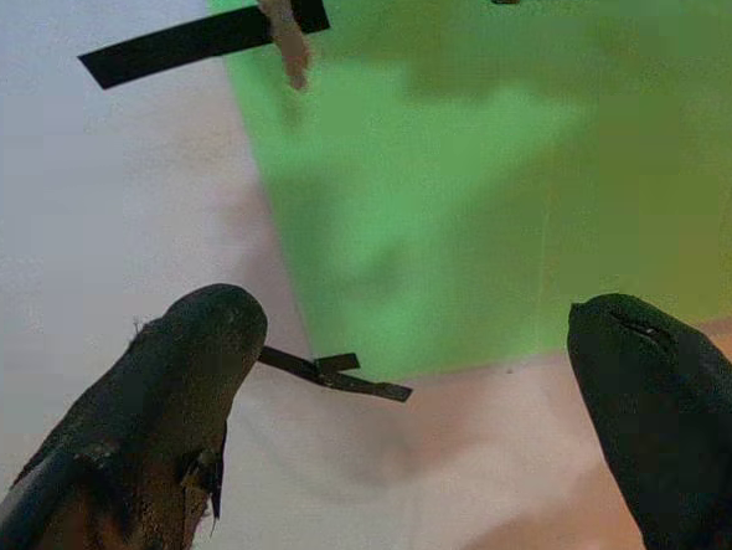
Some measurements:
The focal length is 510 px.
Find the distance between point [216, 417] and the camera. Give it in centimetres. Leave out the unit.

8.2

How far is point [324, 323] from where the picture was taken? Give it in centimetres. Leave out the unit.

32.7

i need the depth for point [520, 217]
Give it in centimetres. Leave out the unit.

29.6

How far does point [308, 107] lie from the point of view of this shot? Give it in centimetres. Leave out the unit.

24.9

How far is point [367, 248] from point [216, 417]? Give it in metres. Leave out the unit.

0.221

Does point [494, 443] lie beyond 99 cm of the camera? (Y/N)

N

